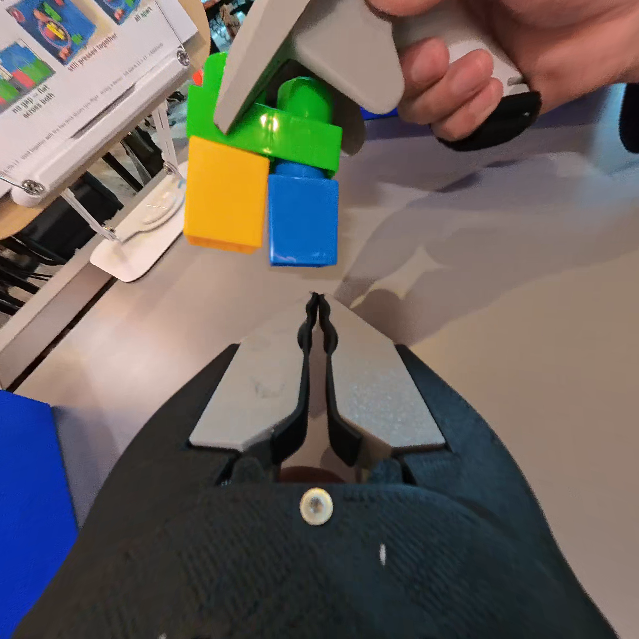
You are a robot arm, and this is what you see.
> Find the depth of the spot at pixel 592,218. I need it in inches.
6.5 inches
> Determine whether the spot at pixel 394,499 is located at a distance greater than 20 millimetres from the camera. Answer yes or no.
yes
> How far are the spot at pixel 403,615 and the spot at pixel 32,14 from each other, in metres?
0.400 metres
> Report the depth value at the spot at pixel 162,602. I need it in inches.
1.6 inches
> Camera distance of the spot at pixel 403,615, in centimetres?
3.8 centimetres
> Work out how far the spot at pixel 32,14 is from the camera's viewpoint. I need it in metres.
0.207 metres
